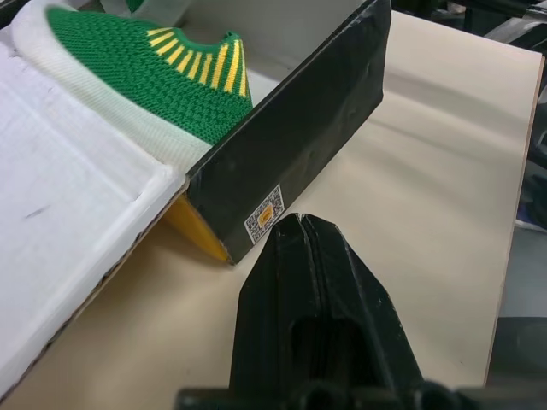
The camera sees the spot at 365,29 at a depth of 129 mm.
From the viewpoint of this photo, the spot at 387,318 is 63 mm away.
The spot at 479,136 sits 301 mm from the camera.
